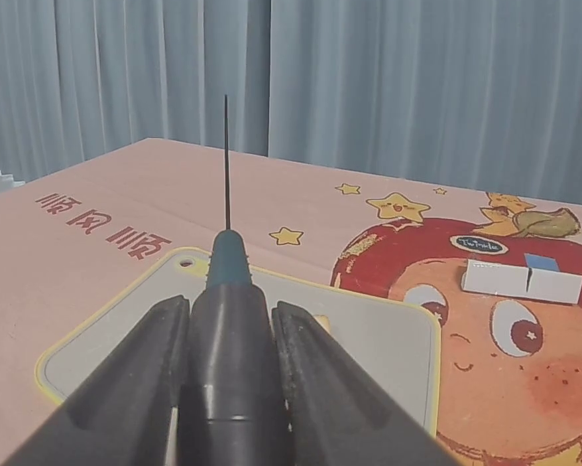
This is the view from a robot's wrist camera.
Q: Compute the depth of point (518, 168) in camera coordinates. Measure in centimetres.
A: About 90.8 centimetres.
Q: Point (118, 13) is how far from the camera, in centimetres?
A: About 110.4 centimetres.
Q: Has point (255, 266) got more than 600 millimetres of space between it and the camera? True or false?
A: False.
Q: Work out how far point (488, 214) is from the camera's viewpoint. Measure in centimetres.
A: About 45.1 centimetres.
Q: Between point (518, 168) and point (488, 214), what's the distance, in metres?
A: About 0.615 metres.
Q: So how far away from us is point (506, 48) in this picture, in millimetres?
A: About 764 millimetres.
